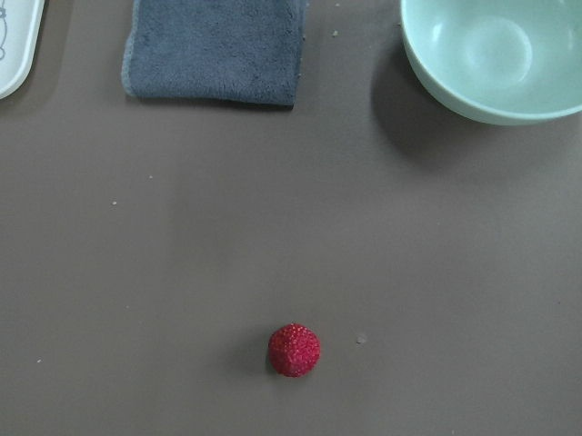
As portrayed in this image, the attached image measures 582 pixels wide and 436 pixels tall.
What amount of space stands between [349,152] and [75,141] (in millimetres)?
197

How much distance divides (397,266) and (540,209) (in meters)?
0.098

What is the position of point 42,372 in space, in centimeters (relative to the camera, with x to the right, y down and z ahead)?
(-17.0, 10.7, 28.6)

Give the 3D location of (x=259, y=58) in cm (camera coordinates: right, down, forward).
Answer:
(-2.2, -10.9, 29.0)

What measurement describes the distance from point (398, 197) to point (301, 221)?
6.7 centimetres

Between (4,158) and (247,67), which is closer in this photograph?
(247,67)

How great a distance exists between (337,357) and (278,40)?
21.6 centimetres

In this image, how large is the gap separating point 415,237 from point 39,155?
0.273m

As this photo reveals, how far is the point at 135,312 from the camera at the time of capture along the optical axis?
0.285 metres

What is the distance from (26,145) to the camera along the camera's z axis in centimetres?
30.9

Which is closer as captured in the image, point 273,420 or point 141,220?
point 273,420

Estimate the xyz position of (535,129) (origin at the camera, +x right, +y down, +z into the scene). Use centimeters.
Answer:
(16.0, -5.8, 27.7)

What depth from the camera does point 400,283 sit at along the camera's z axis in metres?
0.272

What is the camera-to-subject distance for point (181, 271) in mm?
286

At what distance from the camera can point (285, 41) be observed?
288mm

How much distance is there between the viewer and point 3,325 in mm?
292

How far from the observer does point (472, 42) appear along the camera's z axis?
0.280 meters

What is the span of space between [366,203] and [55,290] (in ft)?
0.732

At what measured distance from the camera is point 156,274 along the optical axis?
11.32 inches

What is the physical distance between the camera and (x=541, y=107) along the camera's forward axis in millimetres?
251
